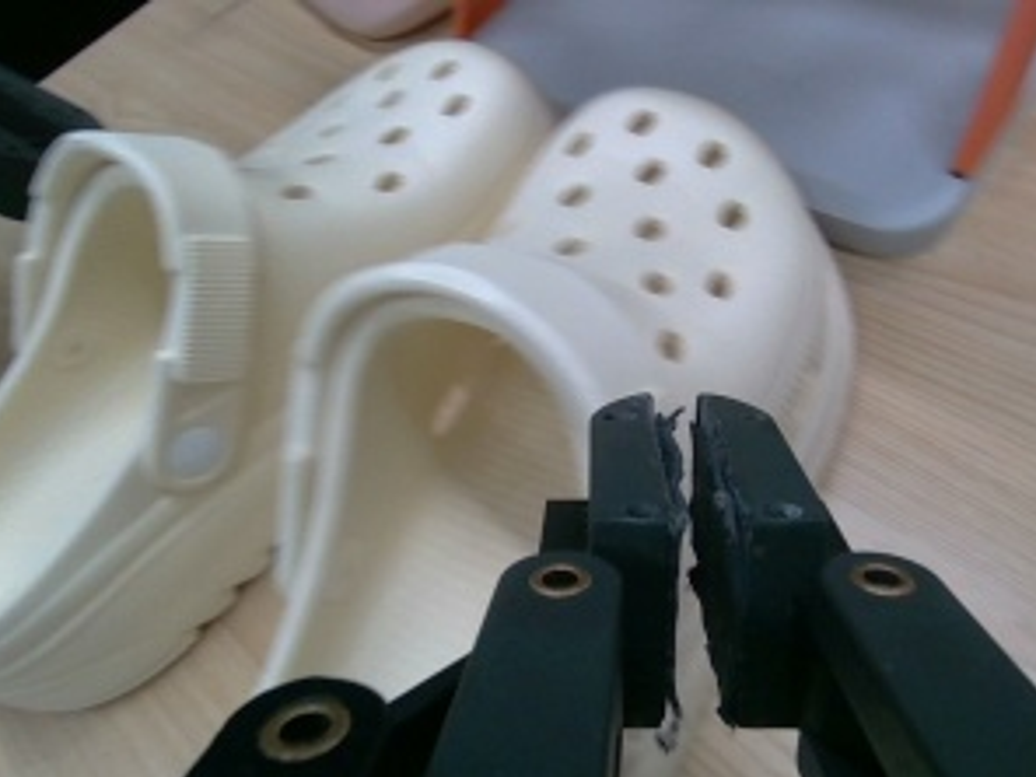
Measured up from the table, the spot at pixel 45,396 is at 4.9 cm.
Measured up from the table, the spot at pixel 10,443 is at 4.7 cm.
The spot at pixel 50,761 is 0.0 cm above the table.
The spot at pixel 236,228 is 9.1 cm above the table.
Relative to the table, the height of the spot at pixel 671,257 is 6.4 cm.
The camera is 20.5 cm above the table.
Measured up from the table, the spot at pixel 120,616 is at 3.1 cm.
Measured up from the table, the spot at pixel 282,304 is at 6.6 cm.
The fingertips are 10.5 cm off the table.
